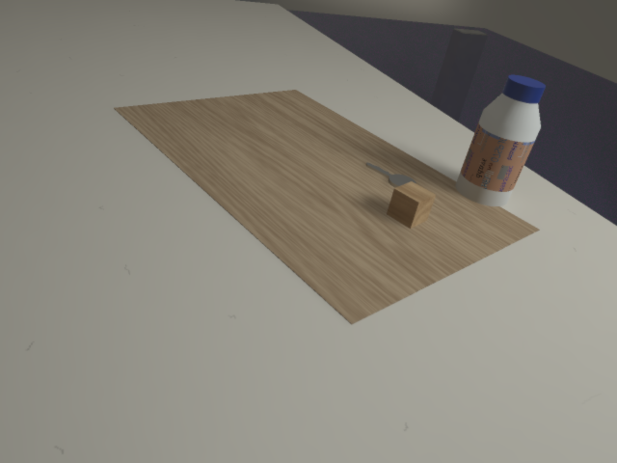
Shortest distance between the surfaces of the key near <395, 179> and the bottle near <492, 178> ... 4.0 centimetres
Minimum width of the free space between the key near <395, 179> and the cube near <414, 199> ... 2.9 centimetres
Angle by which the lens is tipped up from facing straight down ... 57°
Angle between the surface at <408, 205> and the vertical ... 0°
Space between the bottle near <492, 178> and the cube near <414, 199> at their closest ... 6.8 centimetres
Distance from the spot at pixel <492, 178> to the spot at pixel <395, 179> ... 8.1 centimetres
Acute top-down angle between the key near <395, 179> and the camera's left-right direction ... 26°
